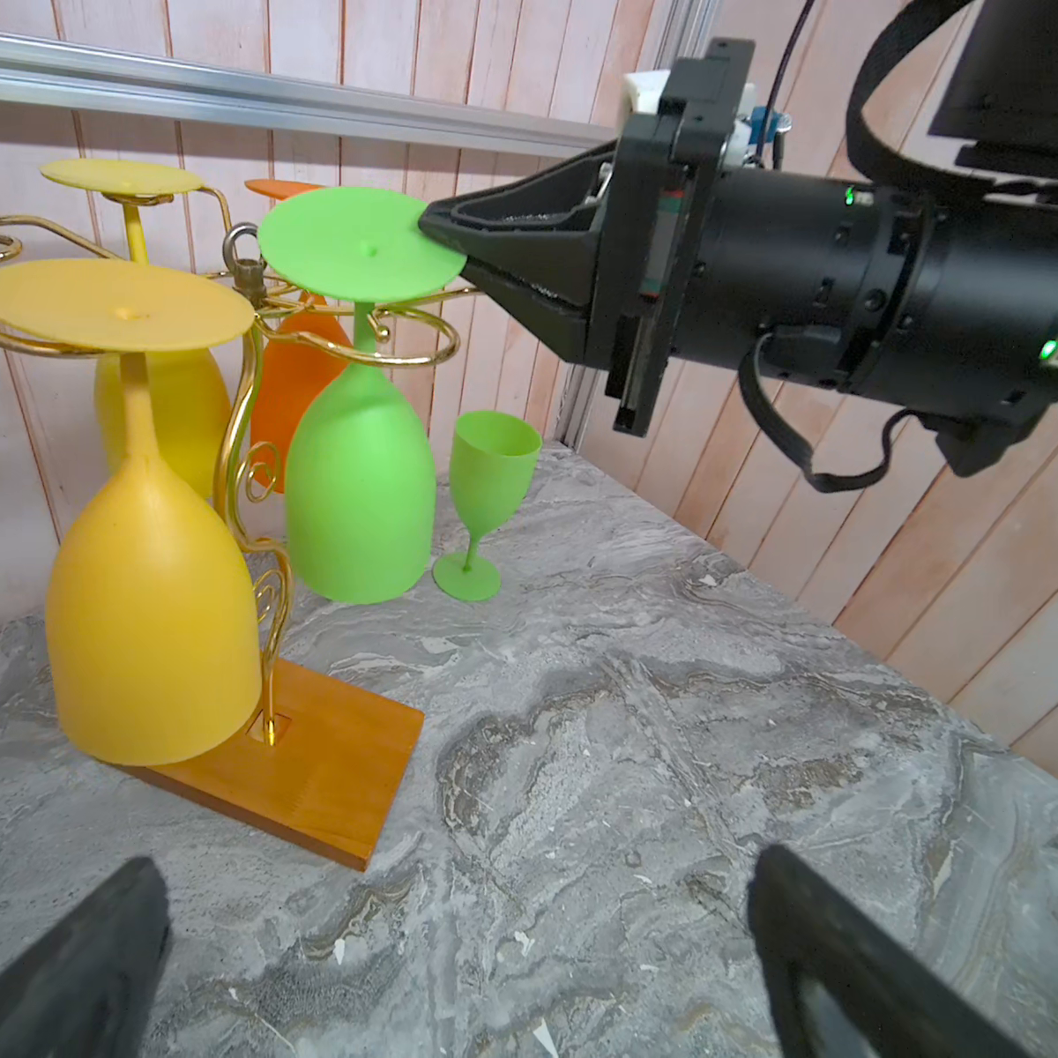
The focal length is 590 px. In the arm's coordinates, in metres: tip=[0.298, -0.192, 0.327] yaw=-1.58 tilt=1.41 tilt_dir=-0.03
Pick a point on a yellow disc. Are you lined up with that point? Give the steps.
Yellow disc: at (94, 302)
Going straight down, the gripper lands: below the picture
Error right in the picture: about -0.112 m
Error up in the picture: about 0.133 m
Picture right, in the arm's axes = (cos(yaw), sin(yaw)) = (cos(-1.58), sin(-1.58)) = (-0.009, -1.000)
Picture up, in the arm's axes = (-sin(yaw), cos(yaw)) = (1.000, -0.009)
Move = error right * picture right + error up * picture up = -0.112 * (-0.009, -1.000) + 0.133 * (1.000, -0.009) = (0.134, 0.111) m
Goal = tip + move = (0.298, -0.192) + (0.134, 0.111) = (0.432, -0.081) m
Length of the move = sqrt(0.134^2 + 0.111^2) = 0.174 m
Lined up (within 0.02 m)? 0.174 >= 0.02, so no
